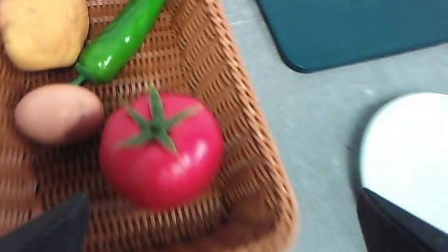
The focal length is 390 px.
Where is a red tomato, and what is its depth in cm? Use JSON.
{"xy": [158, 178], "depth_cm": 23.8}
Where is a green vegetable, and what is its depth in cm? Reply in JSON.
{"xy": [104, 57], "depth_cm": 30.7}
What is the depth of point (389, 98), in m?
0.394
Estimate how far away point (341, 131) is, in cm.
36.6
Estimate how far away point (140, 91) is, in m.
0.335
